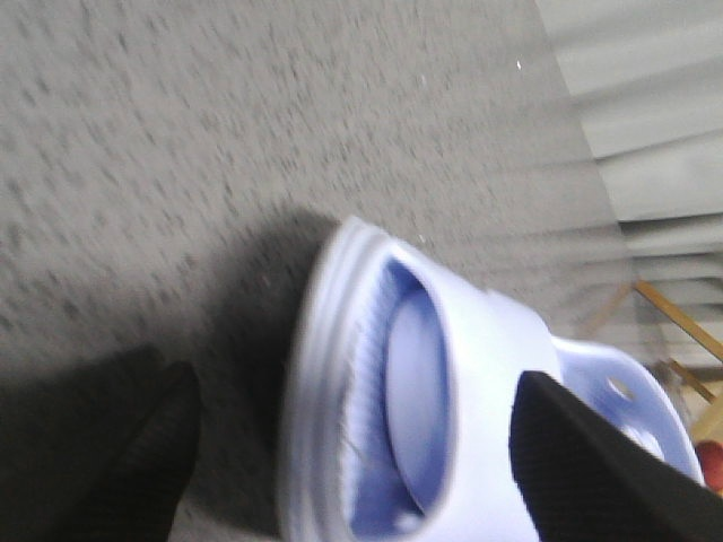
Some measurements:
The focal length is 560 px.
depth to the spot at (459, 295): 17.8 cm.
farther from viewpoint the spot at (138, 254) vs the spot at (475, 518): The spot at (475, 518).
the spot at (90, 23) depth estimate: 12.5 cm.
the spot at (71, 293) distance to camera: 11.6 cm.
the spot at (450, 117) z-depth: 30.5 cm.
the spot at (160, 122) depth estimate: 14.0 cm.
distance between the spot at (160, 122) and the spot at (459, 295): 10.1 cm.
